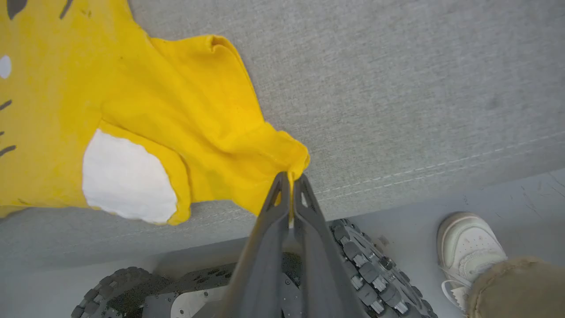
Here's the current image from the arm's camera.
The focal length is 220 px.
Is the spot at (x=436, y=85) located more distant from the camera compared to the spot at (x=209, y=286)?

nope

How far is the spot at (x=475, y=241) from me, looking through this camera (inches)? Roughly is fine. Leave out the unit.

14

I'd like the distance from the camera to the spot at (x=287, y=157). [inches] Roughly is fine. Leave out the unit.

5

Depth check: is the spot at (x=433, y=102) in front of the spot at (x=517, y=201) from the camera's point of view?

yep

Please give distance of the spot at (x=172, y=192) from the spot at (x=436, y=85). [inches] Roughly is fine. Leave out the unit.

6

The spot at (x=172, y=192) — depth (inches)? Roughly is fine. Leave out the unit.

5

